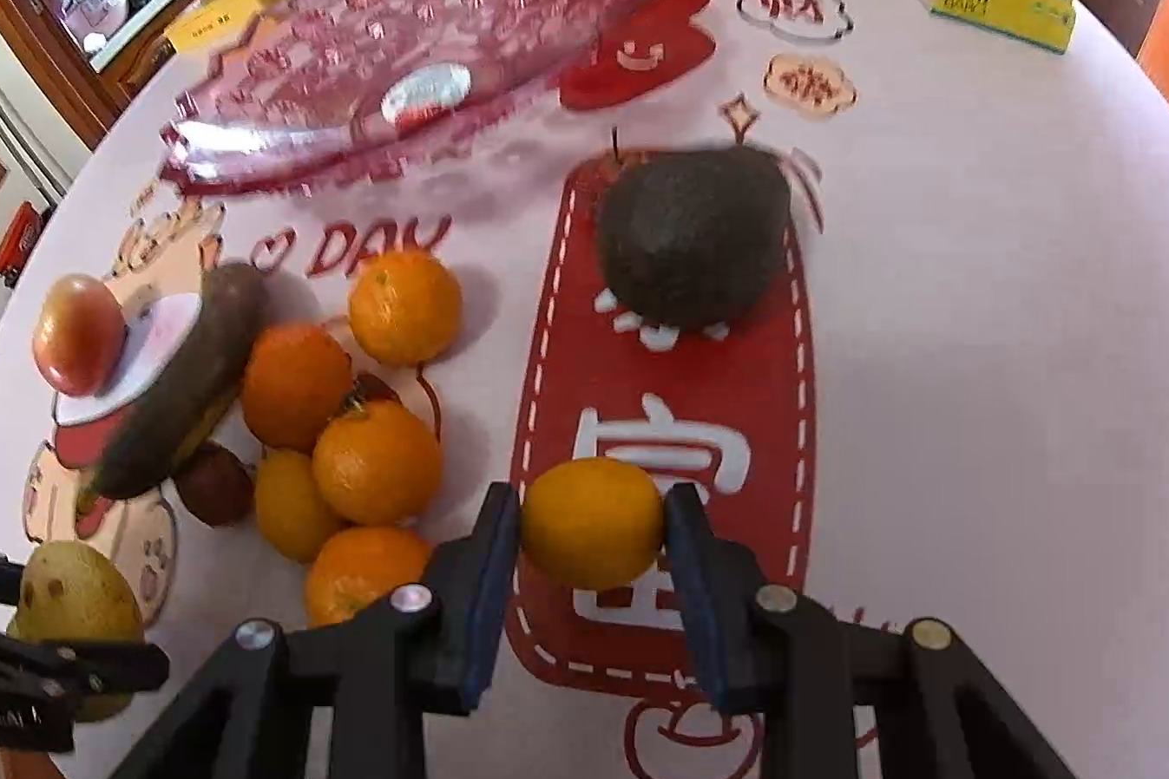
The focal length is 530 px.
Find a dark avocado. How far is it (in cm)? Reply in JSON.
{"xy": [690, 235], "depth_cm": 13.9}
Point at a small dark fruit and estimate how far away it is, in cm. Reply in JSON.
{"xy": [213, 482], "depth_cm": 15.1}
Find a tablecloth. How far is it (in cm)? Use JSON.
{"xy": [979, 369], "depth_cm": 15.8}
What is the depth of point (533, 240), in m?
0.21
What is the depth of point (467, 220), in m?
0.22
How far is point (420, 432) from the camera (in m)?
0.15
